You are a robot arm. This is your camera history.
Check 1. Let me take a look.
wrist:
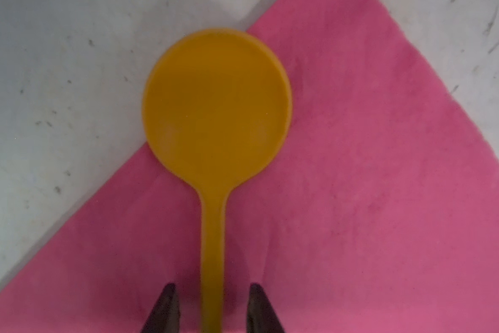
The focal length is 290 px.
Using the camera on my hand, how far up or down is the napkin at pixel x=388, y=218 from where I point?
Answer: Up 0.8 inches
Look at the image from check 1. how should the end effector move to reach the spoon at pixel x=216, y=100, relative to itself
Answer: Right 0.1 inches, up 2.4 inches and forward 0.5 inches
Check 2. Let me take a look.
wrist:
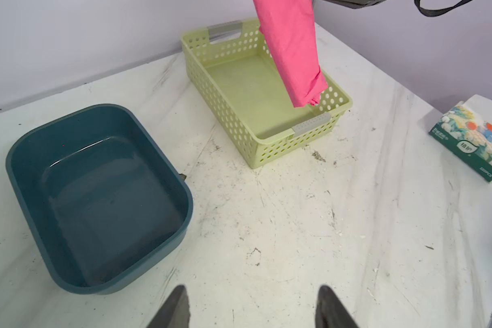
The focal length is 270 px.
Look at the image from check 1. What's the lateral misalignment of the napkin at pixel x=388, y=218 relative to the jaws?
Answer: Right 2.4 inches
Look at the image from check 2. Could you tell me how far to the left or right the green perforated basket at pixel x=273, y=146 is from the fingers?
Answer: Right 1.4 inches
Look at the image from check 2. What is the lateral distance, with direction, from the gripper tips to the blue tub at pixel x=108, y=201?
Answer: Left 8.2 inches
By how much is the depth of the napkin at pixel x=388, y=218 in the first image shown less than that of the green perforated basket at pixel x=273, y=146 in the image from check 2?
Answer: 13.5 inches
